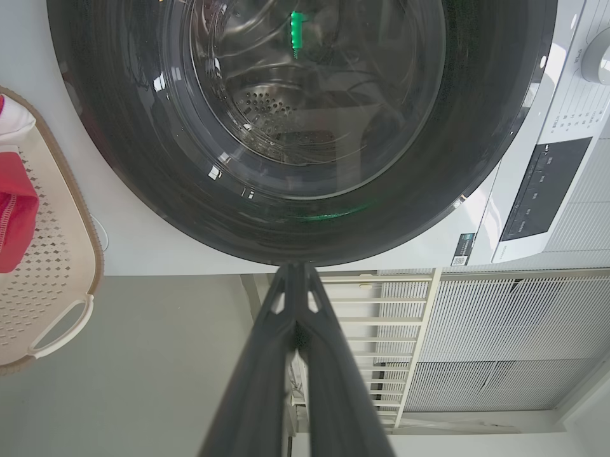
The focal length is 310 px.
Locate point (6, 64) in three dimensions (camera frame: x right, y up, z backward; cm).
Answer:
(-35.1, 19.5, -34.3)

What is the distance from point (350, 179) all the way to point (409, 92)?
4.80 inches

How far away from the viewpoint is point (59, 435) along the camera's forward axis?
0.531 metres

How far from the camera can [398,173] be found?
390mm

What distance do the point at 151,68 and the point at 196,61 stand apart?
49 mm

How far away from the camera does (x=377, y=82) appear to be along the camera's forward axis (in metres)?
0.360

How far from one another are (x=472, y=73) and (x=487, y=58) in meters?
0.017

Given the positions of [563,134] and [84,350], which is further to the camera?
[84,350]

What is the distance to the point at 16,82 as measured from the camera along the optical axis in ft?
1.153

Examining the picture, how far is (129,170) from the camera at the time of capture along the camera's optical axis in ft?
1.201

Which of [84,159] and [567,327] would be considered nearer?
[84,159]

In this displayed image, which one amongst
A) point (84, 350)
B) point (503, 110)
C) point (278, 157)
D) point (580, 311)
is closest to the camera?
point (503, 110)

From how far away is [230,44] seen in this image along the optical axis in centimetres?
34.2

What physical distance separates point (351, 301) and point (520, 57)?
5.103 ft

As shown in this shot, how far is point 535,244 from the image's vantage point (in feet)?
1.415

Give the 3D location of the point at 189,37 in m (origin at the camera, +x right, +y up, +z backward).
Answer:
(-0.125, 0.206, -0.333)

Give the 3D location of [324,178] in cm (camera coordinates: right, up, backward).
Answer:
(2.7, 6.8, -42.4)

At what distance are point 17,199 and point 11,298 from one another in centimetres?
20.6

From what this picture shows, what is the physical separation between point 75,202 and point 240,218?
8.89 inches

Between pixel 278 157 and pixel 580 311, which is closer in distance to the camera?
pixel 278 157

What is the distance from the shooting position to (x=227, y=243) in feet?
1.371

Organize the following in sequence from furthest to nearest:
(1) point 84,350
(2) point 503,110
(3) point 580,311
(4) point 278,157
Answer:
1. (3) point 580,311
2. (1) point 84,350
3. (4) point 278,157
4. (2) point 503,110

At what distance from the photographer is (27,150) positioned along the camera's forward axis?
0.361 m
